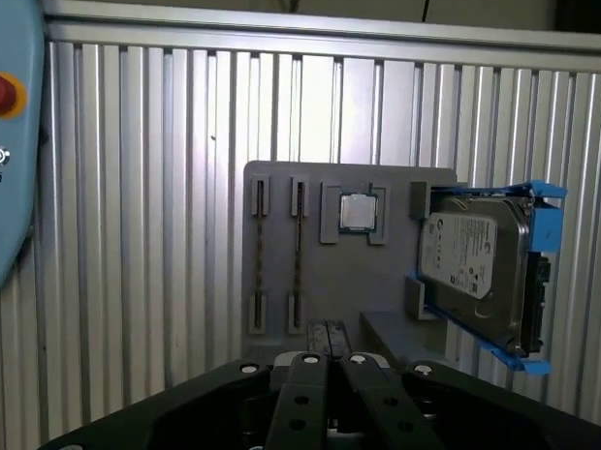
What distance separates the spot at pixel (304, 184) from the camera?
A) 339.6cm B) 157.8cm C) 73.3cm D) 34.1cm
D)
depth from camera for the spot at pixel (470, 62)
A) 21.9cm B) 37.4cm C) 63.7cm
B)
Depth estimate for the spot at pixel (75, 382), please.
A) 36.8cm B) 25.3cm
A)
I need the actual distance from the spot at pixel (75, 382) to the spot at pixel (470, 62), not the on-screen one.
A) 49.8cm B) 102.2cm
A)
